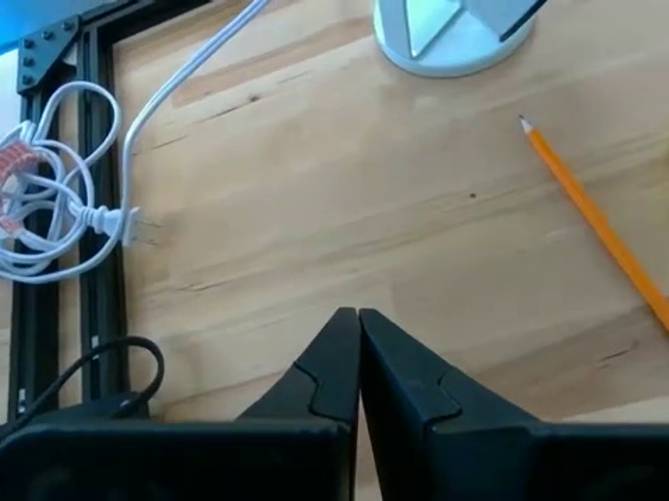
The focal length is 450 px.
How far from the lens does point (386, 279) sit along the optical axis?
0.851 feet

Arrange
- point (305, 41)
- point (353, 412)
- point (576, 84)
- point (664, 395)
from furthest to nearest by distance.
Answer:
point (305, 41) > point (576, 84) > point (664, 395) > point (353, 412)

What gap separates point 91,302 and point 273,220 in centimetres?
12.9

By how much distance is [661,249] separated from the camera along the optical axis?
0.230m

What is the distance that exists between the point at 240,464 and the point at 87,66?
407 mm

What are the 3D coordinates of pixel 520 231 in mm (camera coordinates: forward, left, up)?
(250, -102, 10)

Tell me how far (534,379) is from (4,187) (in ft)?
1.099

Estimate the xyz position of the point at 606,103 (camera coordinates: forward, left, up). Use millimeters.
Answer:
(261, -156, 84)

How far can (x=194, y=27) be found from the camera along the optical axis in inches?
14.22

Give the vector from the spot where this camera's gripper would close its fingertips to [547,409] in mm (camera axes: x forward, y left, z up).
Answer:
(110, -96, -57)

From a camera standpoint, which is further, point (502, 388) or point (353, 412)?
point (502, 388)

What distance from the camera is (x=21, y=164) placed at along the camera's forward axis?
11.20 inches

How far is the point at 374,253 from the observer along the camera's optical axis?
0.266m

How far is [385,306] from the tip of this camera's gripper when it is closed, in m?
0.147

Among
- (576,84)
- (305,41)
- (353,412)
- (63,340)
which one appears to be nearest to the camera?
(353,412)

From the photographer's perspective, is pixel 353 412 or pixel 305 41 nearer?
pixel 353 412

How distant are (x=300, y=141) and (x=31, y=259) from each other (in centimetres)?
18.7

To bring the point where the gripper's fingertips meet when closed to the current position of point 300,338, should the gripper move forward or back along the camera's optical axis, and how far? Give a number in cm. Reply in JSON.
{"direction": "forward", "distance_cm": 15.0}

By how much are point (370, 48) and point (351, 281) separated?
167mm

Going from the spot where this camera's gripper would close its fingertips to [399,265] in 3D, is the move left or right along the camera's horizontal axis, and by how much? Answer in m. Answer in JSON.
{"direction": "right", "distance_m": 0.030}

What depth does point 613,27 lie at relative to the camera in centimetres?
27.5

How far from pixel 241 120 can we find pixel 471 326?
0.208m

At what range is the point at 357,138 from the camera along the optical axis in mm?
293

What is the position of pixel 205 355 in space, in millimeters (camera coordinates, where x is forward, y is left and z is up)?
(271, 78, -64)

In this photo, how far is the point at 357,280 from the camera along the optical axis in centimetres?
26.3

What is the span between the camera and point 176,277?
0.292 m
